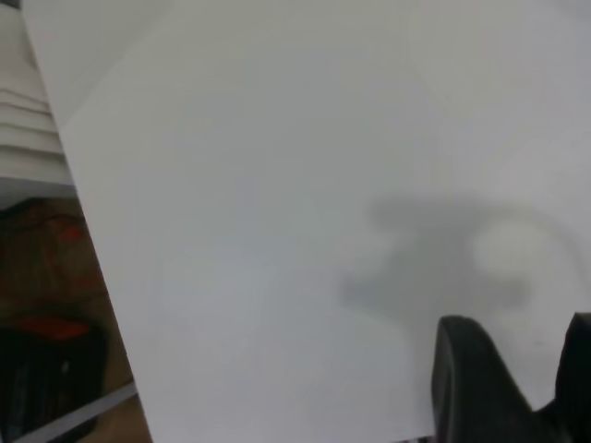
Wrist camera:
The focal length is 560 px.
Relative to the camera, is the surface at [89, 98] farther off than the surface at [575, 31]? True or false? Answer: true
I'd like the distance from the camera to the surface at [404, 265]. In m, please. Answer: about 0.548 m
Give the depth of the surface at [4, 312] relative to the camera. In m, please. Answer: about 2.318 m
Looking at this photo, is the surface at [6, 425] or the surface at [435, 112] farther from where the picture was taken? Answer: the surface at [6, 425]
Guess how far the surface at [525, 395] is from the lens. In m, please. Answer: about 0.523 m
